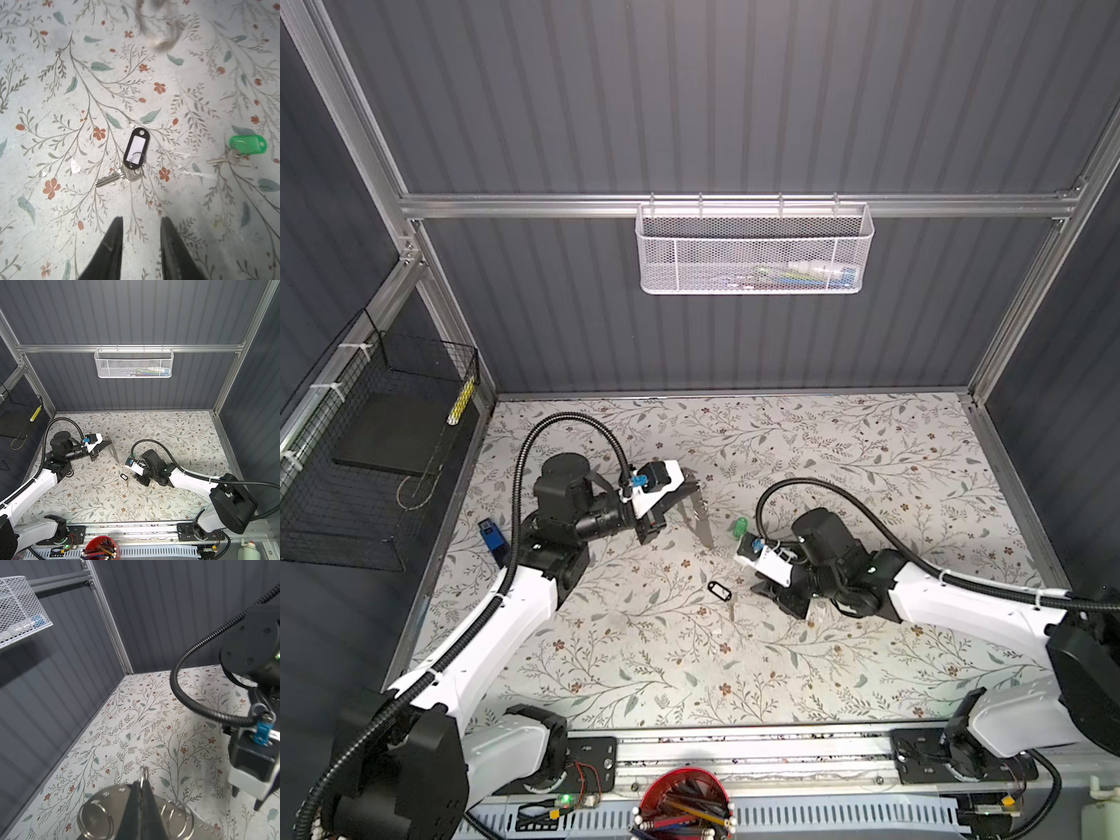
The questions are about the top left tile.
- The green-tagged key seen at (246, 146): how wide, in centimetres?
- 2.3cm
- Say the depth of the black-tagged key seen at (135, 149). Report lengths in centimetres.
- 18.2cm
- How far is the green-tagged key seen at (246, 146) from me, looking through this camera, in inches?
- 7.4in
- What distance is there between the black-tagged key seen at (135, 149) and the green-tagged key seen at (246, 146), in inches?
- 5.3in
